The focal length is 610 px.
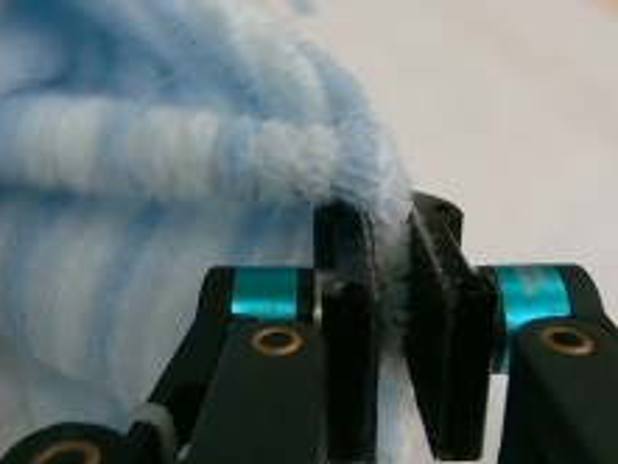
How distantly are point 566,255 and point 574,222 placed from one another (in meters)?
0.014

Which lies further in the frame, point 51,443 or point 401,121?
point 401,121

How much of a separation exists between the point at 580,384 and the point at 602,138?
17.6cm

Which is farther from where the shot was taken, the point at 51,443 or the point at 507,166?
the point at 507,166

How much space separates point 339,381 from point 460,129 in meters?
0.137

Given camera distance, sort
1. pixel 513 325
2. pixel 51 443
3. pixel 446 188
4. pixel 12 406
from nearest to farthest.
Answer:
pixel 51 443 < pixel 513 325 < pixel 12 406 < pixel 446 188

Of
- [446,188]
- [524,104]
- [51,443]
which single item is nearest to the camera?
[51,443]

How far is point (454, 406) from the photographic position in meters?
0.081

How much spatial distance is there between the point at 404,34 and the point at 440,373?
16.6 centimetres

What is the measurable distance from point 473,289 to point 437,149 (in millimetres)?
120

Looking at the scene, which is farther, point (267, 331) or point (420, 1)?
point (420, 1)

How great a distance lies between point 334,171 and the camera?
0.104 metres

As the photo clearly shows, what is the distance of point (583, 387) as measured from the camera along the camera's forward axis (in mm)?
60

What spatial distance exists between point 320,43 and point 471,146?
6.2cm

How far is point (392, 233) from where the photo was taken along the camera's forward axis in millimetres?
99

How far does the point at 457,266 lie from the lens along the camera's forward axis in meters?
0.083

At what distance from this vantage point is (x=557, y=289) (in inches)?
3.18

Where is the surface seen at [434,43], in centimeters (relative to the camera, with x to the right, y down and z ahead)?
(4.6, -6.9, 22.0)

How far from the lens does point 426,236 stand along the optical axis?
92 millimetres

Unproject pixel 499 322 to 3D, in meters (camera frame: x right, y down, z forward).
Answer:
(0.024, 0.012, 0.078)

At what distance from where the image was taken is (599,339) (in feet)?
0.223

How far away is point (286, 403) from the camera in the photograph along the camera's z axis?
59 millimetres

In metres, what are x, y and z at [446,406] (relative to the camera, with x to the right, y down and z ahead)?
(0.018, 0.023, 0.081)
